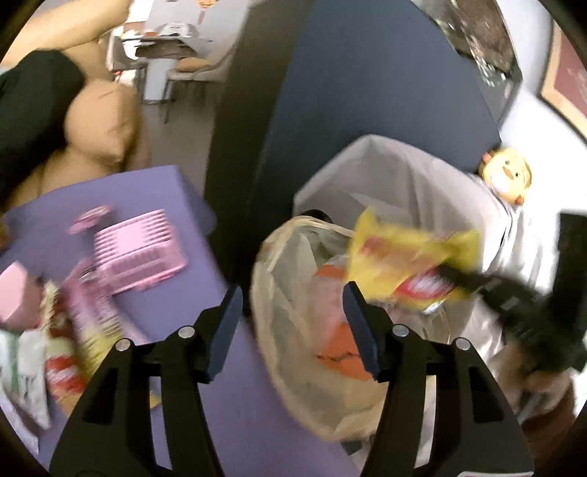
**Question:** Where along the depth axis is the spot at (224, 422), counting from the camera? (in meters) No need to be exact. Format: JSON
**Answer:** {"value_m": 0.11}

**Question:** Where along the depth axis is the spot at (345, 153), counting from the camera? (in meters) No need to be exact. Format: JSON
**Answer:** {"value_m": 0.36}

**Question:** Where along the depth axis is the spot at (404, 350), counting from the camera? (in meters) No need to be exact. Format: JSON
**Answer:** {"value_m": 0.06}

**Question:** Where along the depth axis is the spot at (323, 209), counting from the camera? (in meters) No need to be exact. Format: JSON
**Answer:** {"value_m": 0.44}

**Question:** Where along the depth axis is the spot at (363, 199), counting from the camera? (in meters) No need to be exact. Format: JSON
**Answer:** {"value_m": 0.36}

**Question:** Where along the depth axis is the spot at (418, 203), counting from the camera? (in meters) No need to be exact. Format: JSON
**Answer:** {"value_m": 0.27}

